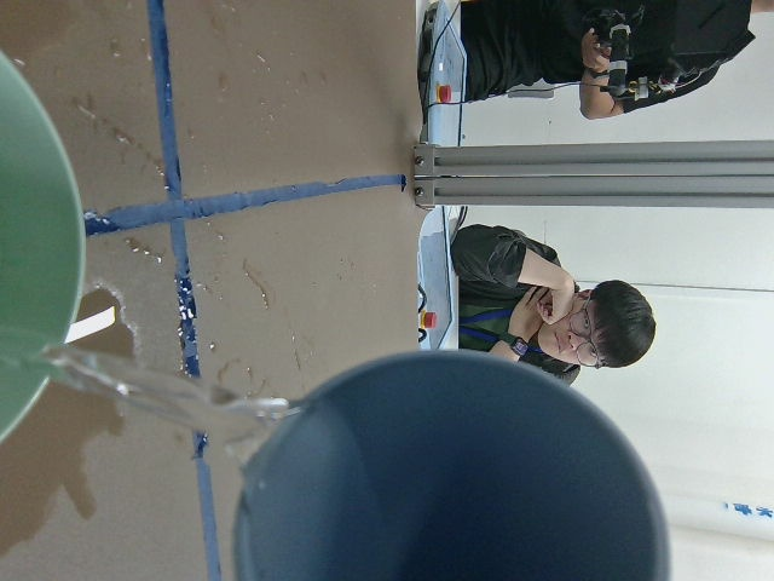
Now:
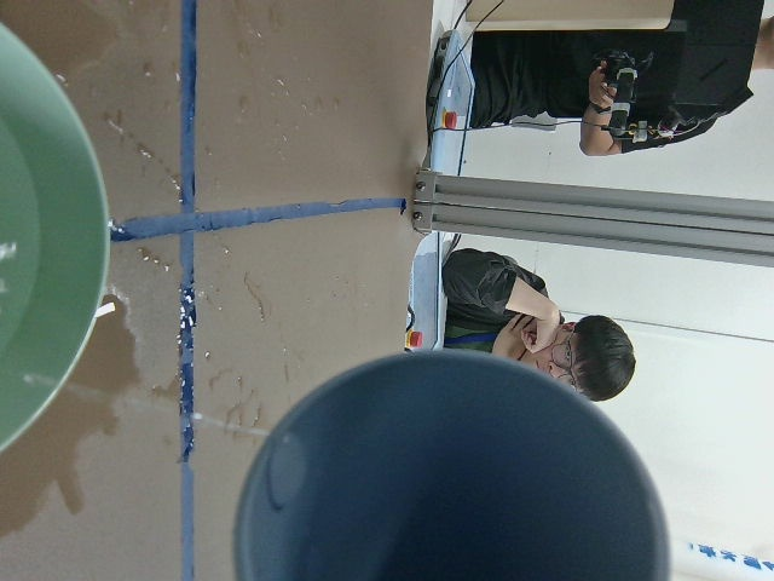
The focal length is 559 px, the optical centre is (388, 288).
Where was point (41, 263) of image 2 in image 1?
[14, 255]
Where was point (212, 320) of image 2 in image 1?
[213, 310]
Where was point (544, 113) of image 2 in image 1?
[541, 80]
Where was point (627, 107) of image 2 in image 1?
[624, 64]
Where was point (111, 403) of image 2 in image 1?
[115, 402]
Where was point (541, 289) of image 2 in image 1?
[553, 259]
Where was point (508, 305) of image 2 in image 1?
[521, 278]
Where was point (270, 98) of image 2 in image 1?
[251, 76]
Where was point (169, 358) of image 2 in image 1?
[172, 352]
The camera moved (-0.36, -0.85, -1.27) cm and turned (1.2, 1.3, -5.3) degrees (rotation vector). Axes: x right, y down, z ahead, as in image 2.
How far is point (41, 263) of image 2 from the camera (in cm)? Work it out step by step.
Same point in image 1: (14, 255)
Lens distortion: small
Without the rotation = (14, 255) rotated by (-1.2, -1.3, 5.3) degrees = (0, 231)
Shift in x = 0 - 41 = -41 px
Pixels from centre = 0 - 388 = -388 px
Depth = (focal length · move right - pixels from centre · move ahead) / shift = (559 · (-0.36) - (-388) · (-1.27)) / (-41) = (-201.24 - 492.76) / (-41) = -694 / (-41) = 16.9 cm
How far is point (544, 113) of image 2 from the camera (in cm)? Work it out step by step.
Same point in image 1: (541, 80)
Lens distortion: small
Without the rotation = (541, 80) rotated by (-1.2, -1.3, 5.3) degrees = (544, 109)
Shift in y = 109 - 113 = -4 px, too small to triangulate
Depth by eye ≈ 163.5 cm
